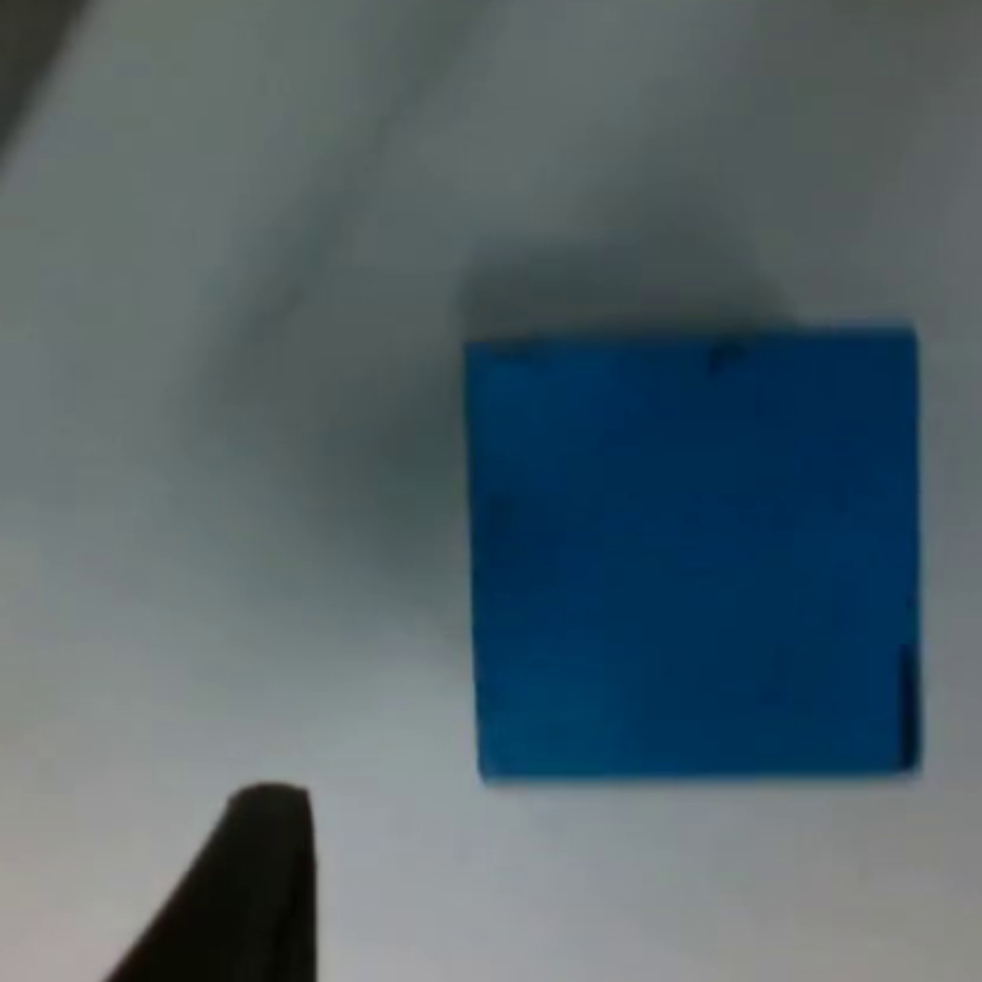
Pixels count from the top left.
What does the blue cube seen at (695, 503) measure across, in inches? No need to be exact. Looks like 2 inches.
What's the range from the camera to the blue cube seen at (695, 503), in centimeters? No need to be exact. About 16 centimeters from the camera.
